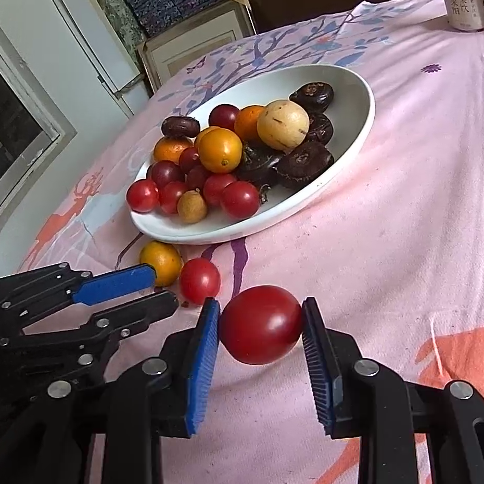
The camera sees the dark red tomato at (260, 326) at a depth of 4 in.
